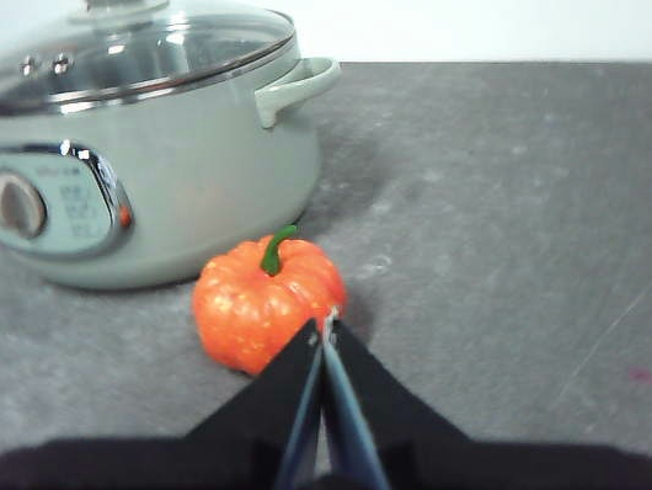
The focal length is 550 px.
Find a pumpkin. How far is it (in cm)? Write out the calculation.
Pixel: (258, 307)
Edge pixels: (200, 341), (324, 252)
Size in pixels = √((324 - 200)² + (341 - 252)²) = 153 px
True size ≈ 8.1 cm
Depth = focal length · true size / size in pixels = 550 · 8.1 / 153 = 29.1 cm
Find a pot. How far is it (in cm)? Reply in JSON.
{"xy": [143, 166], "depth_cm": 31.7}
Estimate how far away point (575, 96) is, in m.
0.589
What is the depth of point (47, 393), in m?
0.311
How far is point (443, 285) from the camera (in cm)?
34.8
